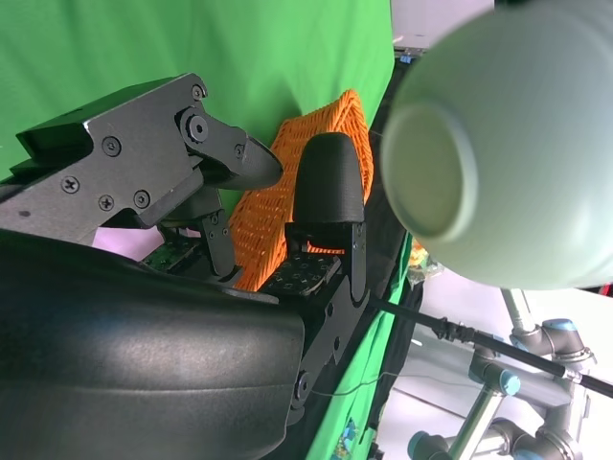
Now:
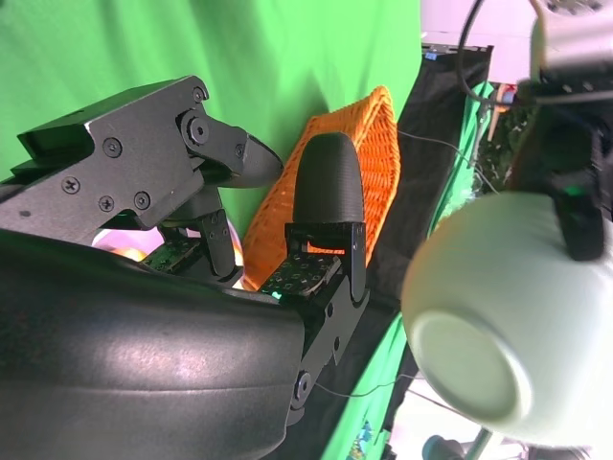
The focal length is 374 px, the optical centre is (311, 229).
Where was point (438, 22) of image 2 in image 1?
[413, 25]
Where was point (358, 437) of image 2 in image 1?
[342, 435]
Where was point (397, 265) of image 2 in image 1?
[377, 265]
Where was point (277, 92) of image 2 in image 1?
[248, 96]
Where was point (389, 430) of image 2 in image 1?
[374, 428]
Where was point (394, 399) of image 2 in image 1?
[377, 396]
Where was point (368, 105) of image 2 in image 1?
[338, 109]
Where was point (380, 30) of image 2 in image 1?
[351, 34]
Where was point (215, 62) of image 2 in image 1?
[184, 68]
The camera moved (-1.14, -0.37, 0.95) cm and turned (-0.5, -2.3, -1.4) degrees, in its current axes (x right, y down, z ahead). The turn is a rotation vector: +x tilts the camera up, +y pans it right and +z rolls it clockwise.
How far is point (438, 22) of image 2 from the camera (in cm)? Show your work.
Match in image 1: (413, 25)
Lens distortion: small
Without the rotation = (413, 25) rotated by (0.5, 2.3, 1.4) degrees = (435, 21)
Parallax in x = 435 - 438 = -3 px, too small to triangulate
Depth by eye ≈ 226.8 cm
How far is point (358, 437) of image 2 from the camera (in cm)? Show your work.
Match in image 1: (342, 435)
Lens distortion: small
Without the rotation = (342, 435) rotated by (0.5, 2.3, 1.4) degrees = (352, 432)
Parallax in x = 352 - 358 = -6 px, too small to triangulate
Depth by eye ≈ 83.7 cm
